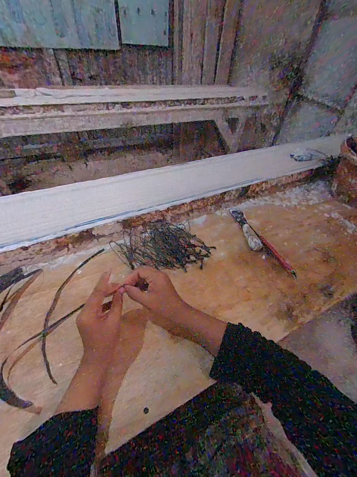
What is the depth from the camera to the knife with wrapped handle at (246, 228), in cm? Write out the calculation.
Edges: (234, 208), (259, 251)
Real span across the view: about 14.6 cm
Span in the image = sqrt((259 - 234)^2 + (251 - 208)^2) = 50 px
Focal length: about 200 px
Distance from the camera = focal length * real span / span in the image = 200 * 14.6 / 50 = 58.4 cm
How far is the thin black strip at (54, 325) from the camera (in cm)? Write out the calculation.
Edges: (102, 248), (53, 383)
Real span across the view: about 29.5 cm
Span in the image = sqrt((102 - 53)^2 + (383 - 248)^2) = 144 px
Distance from the camera = focal length * real span / span in the image = 200 * 29.5 / 144 = 41.0 cm
